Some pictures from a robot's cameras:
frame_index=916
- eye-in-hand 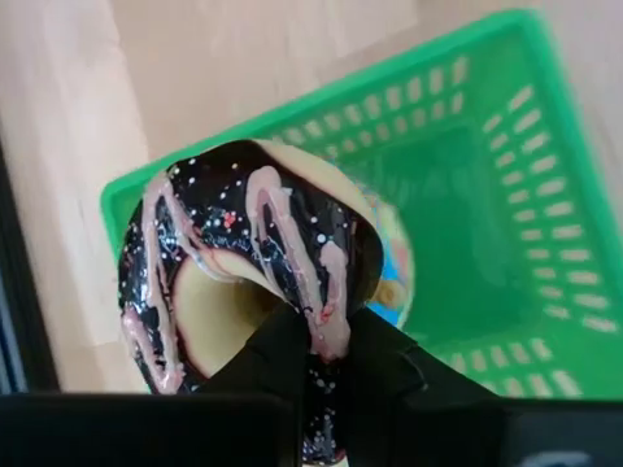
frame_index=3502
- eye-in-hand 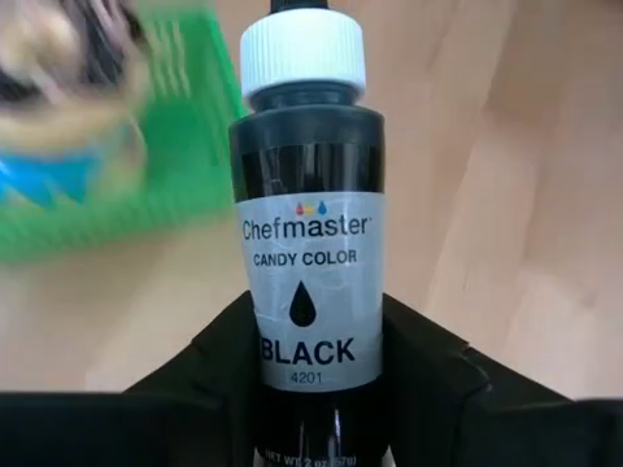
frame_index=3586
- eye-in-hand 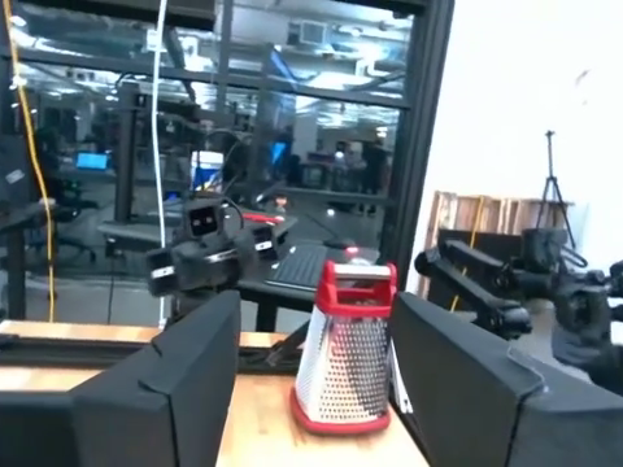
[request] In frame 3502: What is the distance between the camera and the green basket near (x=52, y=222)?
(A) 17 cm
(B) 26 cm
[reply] (A)
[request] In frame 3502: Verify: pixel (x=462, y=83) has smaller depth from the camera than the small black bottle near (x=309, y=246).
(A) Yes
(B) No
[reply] (B)
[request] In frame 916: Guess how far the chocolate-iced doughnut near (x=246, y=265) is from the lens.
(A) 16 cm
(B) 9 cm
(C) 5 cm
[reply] (B)
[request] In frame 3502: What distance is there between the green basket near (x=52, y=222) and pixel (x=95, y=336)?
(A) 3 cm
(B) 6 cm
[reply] (B)
